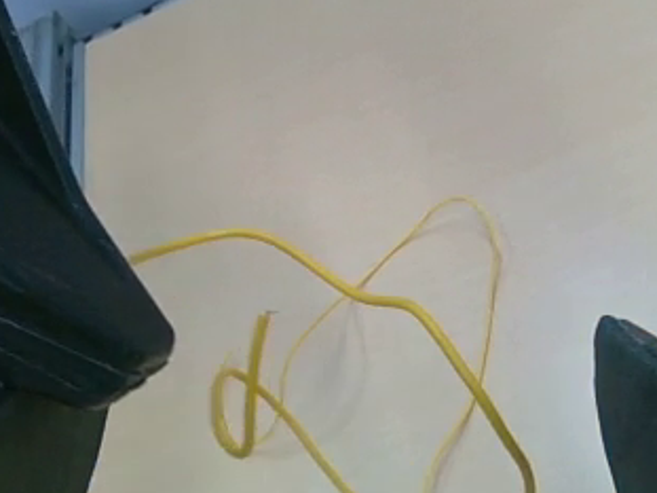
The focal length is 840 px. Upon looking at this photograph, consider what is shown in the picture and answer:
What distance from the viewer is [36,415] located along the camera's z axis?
0.383ft

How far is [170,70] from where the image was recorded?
0.635 metres

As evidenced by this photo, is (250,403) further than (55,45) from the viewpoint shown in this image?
No

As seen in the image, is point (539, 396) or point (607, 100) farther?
point (607, 100)

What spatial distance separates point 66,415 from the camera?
0.417 ft

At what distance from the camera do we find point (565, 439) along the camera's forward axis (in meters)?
0.367

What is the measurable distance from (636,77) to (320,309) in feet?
0.718

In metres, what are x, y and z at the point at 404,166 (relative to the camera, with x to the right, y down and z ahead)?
(0.045, -0.047, 0.490)

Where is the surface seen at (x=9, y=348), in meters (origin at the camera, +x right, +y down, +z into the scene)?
(-0.044, 0.014, 0.117)

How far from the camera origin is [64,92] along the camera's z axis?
666mm

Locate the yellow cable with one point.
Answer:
[400, 303]

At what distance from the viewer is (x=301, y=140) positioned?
0.536 metres

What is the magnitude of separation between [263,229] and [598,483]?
24.7 cm

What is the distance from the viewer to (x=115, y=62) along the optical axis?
672 millimetres

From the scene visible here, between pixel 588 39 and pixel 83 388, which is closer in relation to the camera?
pixel 83 388

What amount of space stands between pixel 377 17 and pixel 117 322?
0.485 meters

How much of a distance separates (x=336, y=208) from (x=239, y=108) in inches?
5.07

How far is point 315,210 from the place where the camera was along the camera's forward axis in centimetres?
50.0
